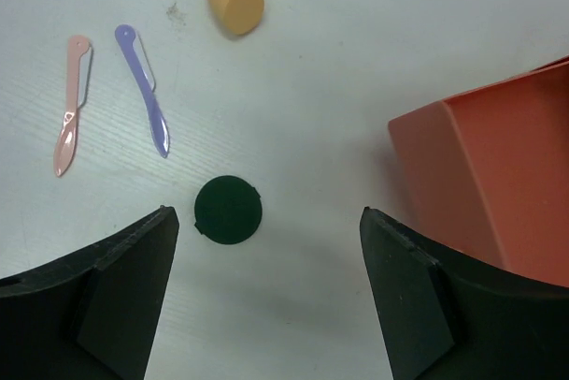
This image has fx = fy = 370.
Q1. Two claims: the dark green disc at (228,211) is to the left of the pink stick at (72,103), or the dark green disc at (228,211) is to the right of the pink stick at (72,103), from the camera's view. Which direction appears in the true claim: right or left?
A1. right

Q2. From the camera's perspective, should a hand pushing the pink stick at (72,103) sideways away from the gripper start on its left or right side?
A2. right

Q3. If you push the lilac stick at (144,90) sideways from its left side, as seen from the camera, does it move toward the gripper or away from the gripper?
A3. toward the gripper

